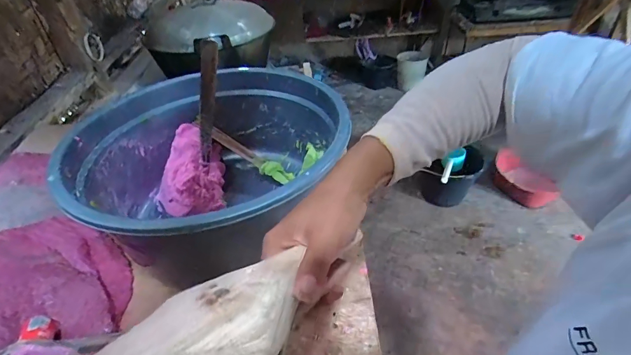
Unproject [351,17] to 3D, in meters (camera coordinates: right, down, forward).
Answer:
(0.234, -1.044, 2.351)

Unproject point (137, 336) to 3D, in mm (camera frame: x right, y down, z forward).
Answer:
(-82, 73, 165)

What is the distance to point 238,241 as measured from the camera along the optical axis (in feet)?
1.703

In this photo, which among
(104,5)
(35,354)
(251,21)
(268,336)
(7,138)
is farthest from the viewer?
(104,5)

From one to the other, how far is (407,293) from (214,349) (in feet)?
4.804

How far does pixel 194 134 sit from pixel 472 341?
1232mm

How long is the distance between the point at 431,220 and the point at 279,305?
1.692m

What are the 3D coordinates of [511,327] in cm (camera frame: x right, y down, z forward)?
(74.2, 56.7, 136.3)

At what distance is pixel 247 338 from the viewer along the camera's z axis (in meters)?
0.173

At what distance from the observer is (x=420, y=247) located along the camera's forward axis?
1676 millimetres

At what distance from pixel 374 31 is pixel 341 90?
1.753 ft

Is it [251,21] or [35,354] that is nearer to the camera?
[35,354]

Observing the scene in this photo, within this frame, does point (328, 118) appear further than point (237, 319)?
Yes

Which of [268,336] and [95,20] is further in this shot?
[95,20]

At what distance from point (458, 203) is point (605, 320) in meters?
1.741

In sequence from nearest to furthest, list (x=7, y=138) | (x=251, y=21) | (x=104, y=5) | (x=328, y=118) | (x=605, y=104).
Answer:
(x=605, y=104) → (x=328, y=118) → (x=7, y=138) → (x=251, y=21) → (x=104, y=5)

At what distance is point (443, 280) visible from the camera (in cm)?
155.0

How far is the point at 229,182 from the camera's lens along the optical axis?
0.684m

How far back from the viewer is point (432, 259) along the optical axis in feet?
5.344

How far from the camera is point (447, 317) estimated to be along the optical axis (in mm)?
1431

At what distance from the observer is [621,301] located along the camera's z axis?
0.656ft

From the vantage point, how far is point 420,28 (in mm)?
2371

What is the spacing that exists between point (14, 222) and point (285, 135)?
502mm
